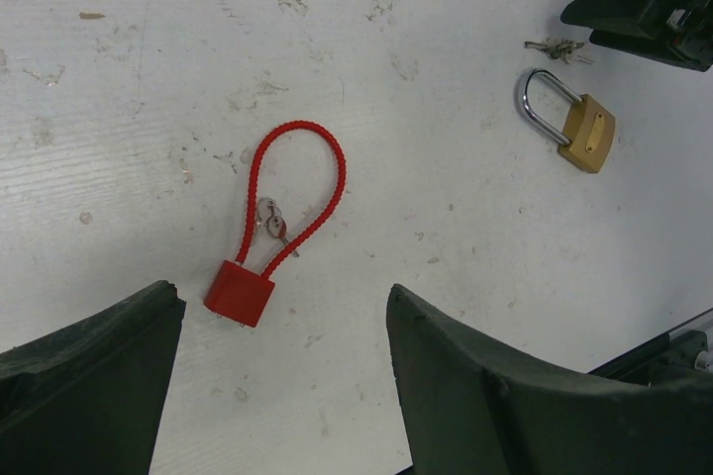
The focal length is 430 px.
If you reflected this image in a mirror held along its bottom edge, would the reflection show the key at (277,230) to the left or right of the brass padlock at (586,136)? Left.
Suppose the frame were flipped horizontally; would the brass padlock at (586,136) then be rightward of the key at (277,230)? No.
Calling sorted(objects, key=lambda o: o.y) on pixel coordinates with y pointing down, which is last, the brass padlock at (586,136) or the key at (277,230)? The key.
